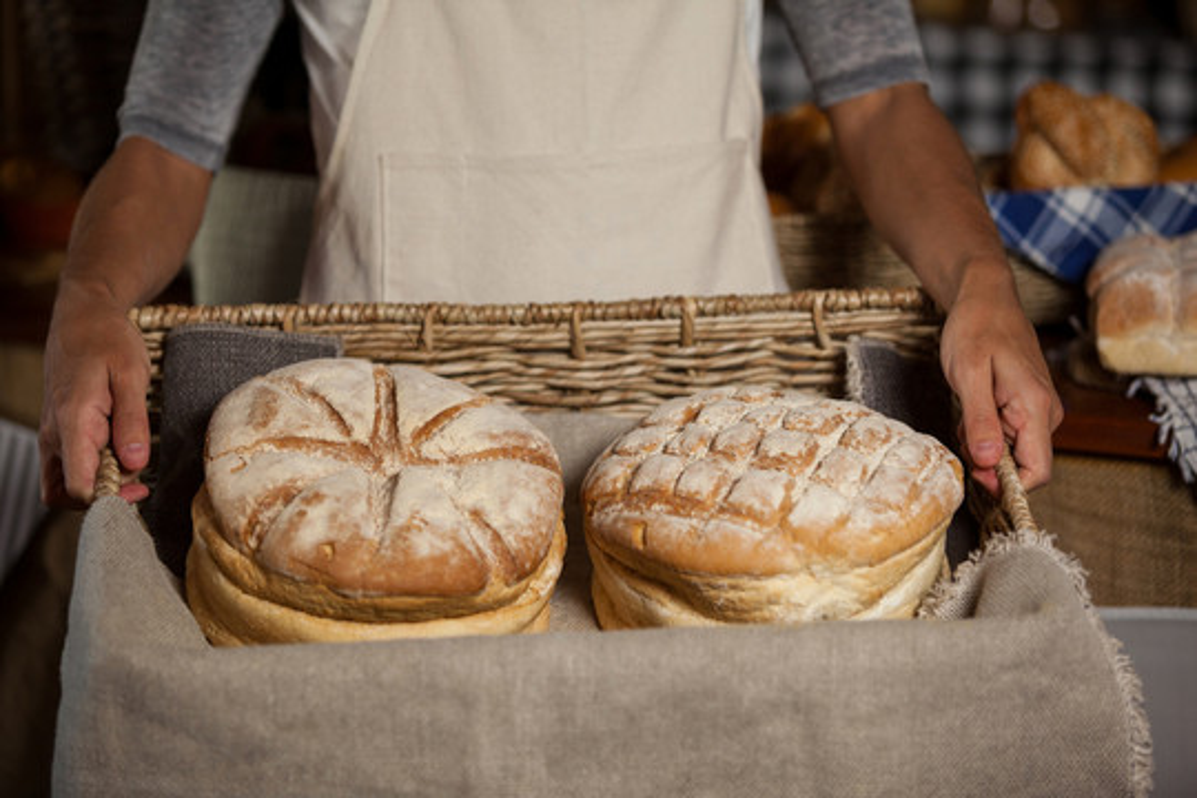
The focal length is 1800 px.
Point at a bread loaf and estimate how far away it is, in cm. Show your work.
Location: (373, 510)
Edge pixels: (196, 510), (559, 510)
Size in pixels = 559 - 196 = 363 px
Real size ~ 20.9 cm
Depth = focal length * real size / size in pixels = 1800 * 20.9 / 363 = 103.6 cm
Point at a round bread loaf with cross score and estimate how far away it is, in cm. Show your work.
Location: (768, 513)
Edge pixels: (586, 526), (963, 495)
Size in pixels = sqrt((963 - 586)**2 + (526 - 495)**2) = 378 px
Real size ~ 22.4 cm
Depth = focal length * real size / size in pixels = 1800 * 22.4 / 378 = 106.7 cm
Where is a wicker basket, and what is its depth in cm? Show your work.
Location: (597, 342)
Edge pixels: (151, 342), (936, 342)
Size in pixels = 936 - 151 = 785 px
Real size ~ 55.2 cm
Depth = focal length * real size / size in pixels = 1800 * 55.2 / 785 = 126.6 cm
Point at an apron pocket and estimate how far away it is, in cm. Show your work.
Location: (575, 224)
Edge pixels: (384, 229), (765, 220)
Size in pixels = sqrt((765 - 384)**2 + (229 - 220)**2) = 381 px
Real size ~ 31.0 cm
Depth = focal length * real size / size in pixels = 1800 * 31.0 / 381 = 146.5 cm
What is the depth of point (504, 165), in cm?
145.4
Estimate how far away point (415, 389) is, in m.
1.131
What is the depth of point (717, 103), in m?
1.493
